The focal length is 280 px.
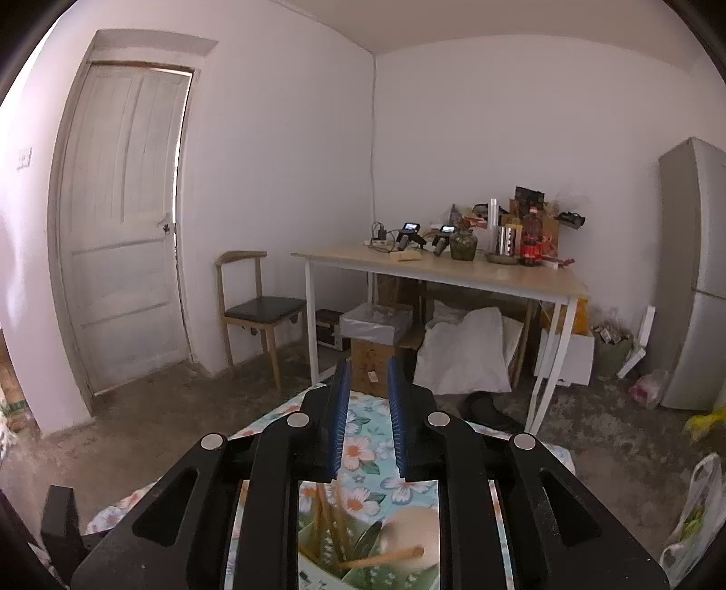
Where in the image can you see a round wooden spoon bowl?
(413, 540)

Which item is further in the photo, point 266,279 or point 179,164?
point 266,279

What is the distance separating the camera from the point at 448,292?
77.05 inches

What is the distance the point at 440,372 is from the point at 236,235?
140.3 cm

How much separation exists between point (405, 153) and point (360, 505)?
8.094 ft

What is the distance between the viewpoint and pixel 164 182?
1221 millimetres

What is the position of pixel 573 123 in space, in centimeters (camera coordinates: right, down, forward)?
(151.2, -131.0, 134.9)

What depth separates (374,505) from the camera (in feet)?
0.86

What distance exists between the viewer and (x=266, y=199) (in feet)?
5.38

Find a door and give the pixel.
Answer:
(123, 227)

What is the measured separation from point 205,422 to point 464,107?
2.74m

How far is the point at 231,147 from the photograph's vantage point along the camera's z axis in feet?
4.51

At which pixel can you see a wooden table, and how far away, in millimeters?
(436,268), 922 millimeters

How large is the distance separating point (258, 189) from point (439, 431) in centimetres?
183.4

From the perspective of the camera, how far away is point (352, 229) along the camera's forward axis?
92.01 inches

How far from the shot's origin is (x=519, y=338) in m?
1.30

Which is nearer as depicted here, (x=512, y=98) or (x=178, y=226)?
(x=178, y=226)

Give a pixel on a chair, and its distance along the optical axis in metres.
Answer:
(259, 313), 1.334 metres

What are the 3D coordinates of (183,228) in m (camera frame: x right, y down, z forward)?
(-1.051, -0.393, 1.274)

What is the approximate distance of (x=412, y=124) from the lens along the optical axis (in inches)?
82.74

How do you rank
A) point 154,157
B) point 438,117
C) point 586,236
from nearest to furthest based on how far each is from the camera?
point 154,157 < point 586,236 < point 438,117
